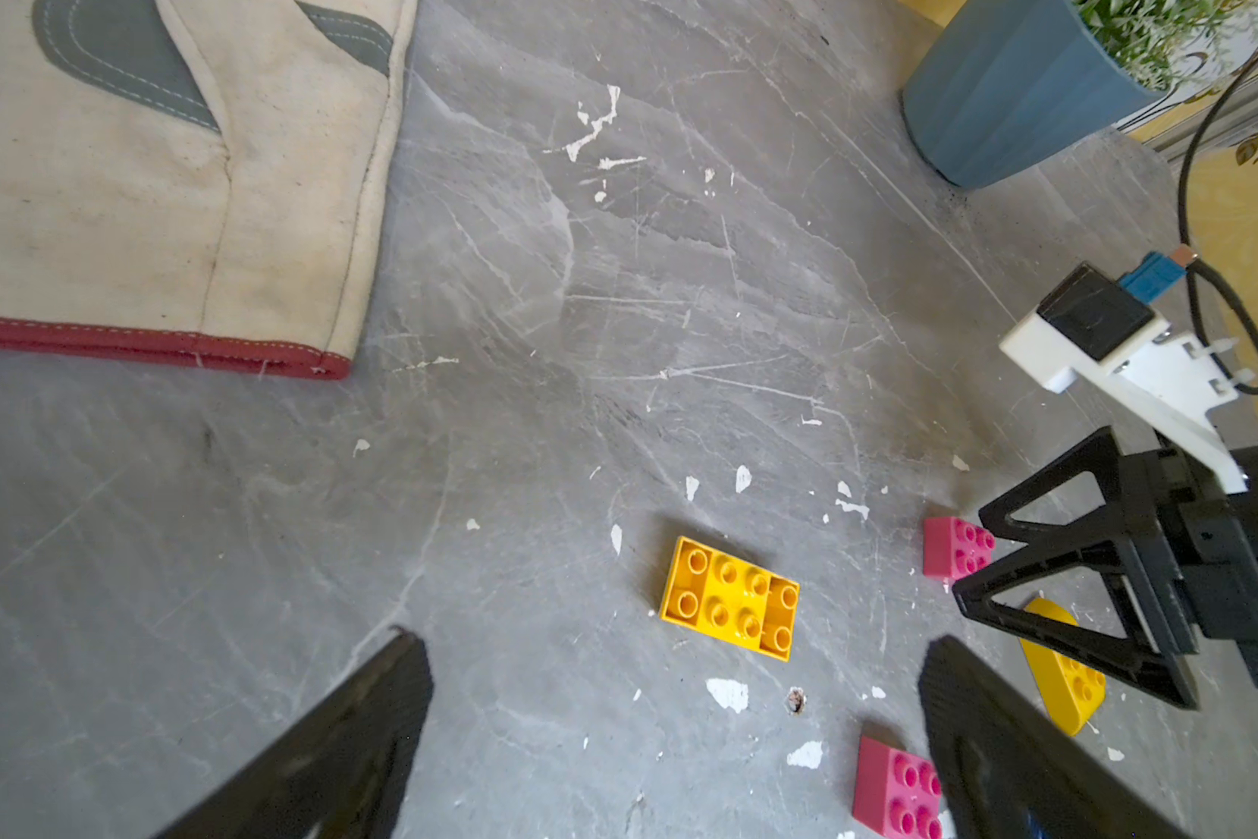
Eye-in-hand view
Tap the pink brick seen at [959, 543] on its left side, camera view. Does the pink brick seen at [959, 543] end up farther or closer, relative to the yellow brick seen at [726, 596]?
farther

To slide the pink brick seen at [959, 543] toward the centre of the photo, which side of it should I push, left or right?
right

